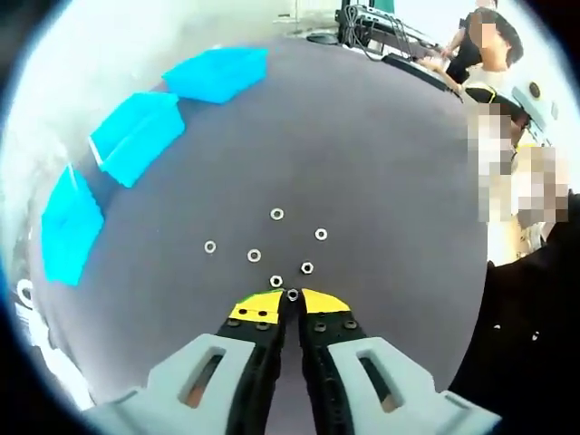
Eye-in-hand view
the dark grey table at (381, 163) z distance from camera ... 18.2 centimetres
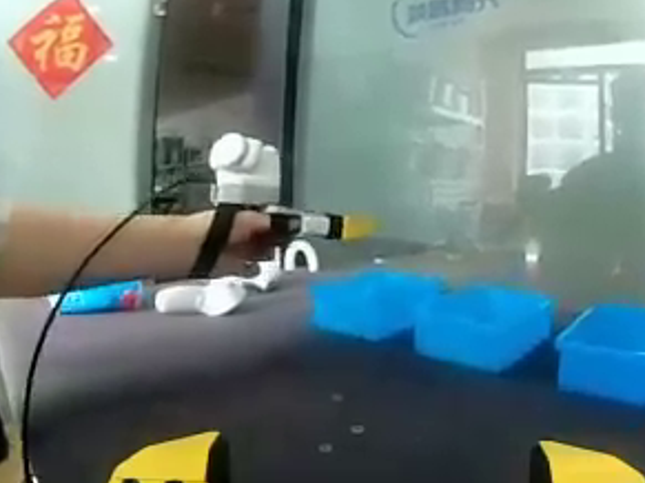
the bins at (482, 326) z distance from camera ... 44.2 centimetres
